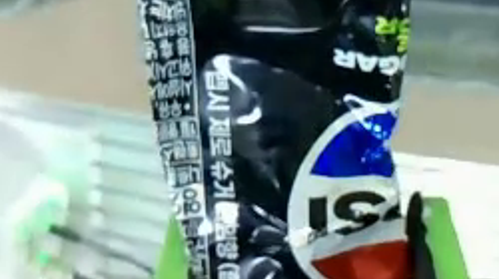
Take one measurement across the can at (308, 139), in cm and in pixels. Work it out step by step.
Real span ≈ 3.7 cm
Edge pixels: (159, 136), (390, 141)
Span in pixels = sqrt((390 - 159)^2 + (141 - 136)^2) = 231 px
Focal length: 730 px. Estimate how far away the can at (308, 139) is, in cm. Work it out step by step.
Depth = focal length * real span / span in pixels = 730 * 3.7 / 231 = 11.7 cm
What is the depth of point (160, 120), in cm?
11.6
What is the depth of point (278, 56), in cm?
10.7
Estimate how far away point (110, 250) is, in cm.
80.8
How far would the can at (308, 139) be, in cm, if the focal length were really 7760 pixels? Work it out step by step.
Depth = focal length * real span / span in pixels = 7760 * 3.7 / 231 = 124.3 cm
